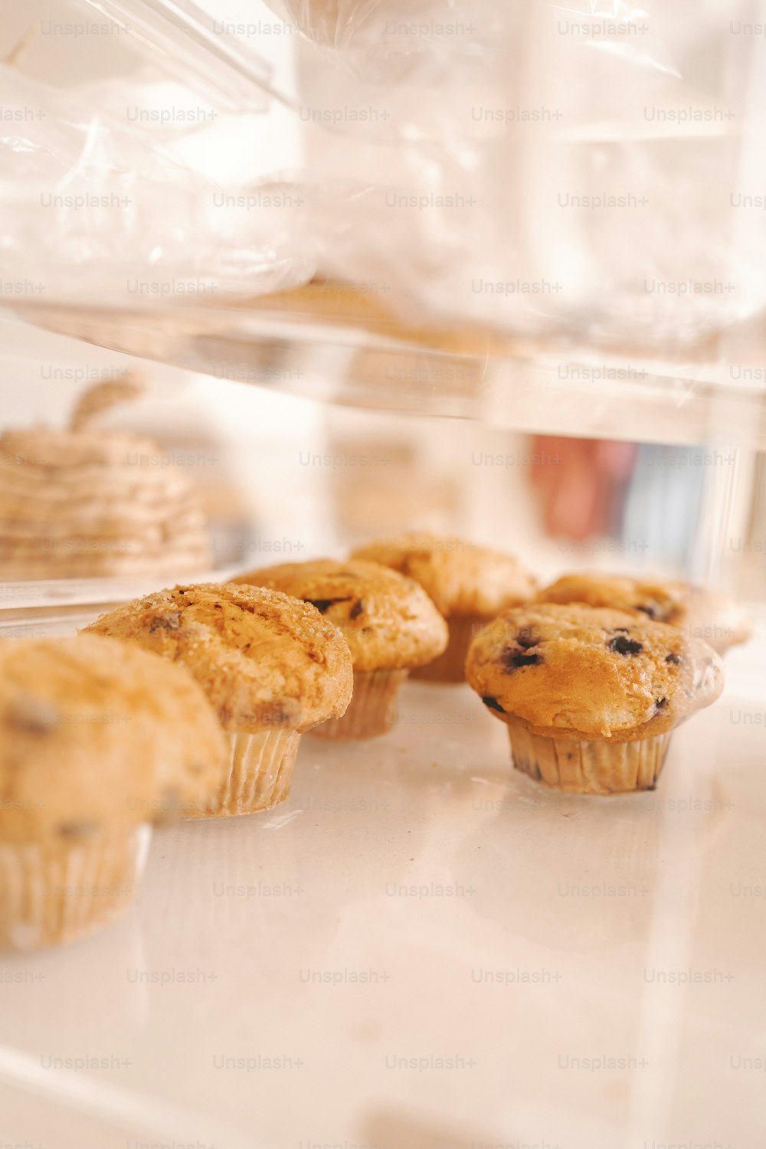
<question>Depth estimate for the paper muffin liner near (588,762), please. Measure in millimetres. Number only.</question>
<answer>369</answer>
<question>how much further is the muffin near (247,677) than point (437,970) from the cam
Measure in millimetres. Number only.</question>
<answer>46</answer>
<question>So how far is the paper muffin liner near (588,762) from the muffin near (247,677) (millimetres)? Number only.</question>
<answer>127</answer>
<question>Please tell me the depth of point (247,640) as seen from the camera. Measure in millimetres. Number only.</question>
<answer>330</answer>
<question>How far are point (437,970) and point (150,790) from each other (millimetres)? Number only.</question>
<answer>87</answer>
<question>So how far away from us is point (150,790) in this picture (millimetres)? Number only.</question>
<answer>255</answer>
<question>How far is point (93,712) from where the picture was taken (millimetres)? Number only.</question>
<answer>252</answer>
